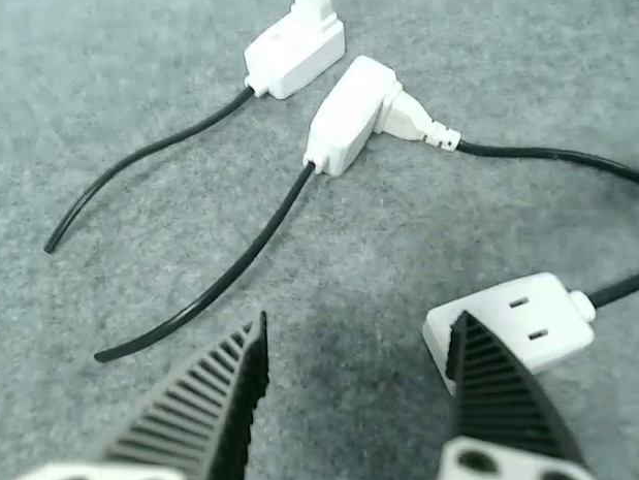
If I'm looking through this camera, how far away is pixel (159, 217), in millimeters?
216
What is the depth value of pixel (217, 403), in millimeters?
90
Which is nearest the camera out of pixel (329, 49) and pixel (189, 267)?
pixel (189, 267)
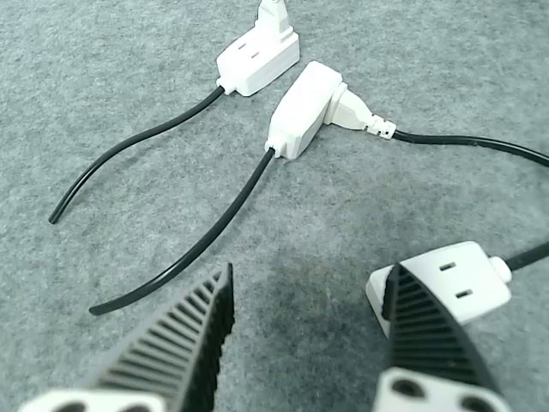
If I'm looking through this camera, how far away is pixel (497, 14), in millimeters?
258
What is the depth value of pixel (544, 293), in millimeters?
167
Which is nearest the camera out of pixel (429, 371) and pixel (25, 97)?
pixel (429, 371)
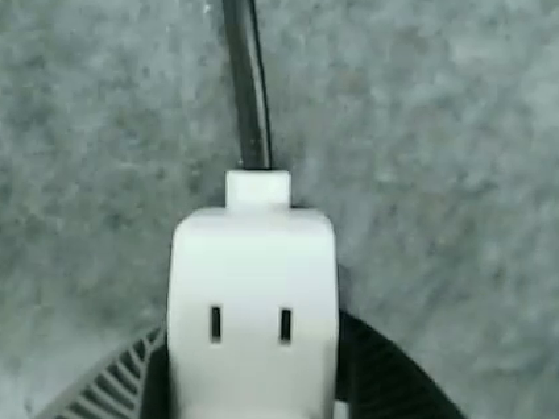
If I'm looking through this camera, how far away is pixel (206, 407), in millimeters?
103
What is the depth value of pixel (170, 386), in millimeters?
105
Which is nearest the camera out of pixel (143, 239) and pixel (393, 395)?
pixel (393, 395)
